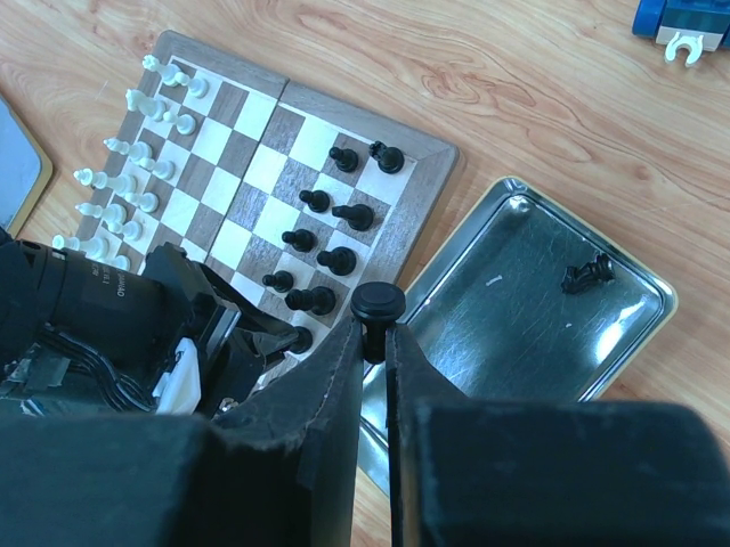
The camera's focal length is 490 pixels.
<question>Nearer to camera: the spot at pixel <70, 58>, or the spot at pixel <609, 22>? Reply in plain English.</question>
<answer>Closer: the spot at pixel <609, 22></answer>
<question>How far is the spot at pixel <309, 426> from me, looking through this camera? (in centimeters) Reply in plain English.</question>
<answer>Depth: 7.2 cm.</answer>
<question>Say how much deeper the spot at pixel <483, 300> sits than the spot at pixel <704, 522>. (in centimeters) Reply in plain English.</question>
<answer>28.5 cm, approximately.</answer>
<question>Kindly provide the distance between the spot at pixel <609, 22> and the spot at pixel <70, 58>. (in centimeters) Reply in plain English.</question>
<answer>About 49.7 cm apart.</answer>
<question>Length of the straight line joining the spot at pixel <309, 426> and the spot at pixel <194, 282>? (in centimeters) Reply in plain English.</question>
<answer>That's roughly 16.2 cm.</answer>
<question>Less than 50 cm between the lens and the spot at pixel <194, 282>? True or false?</question>
<answer>True.</answer>
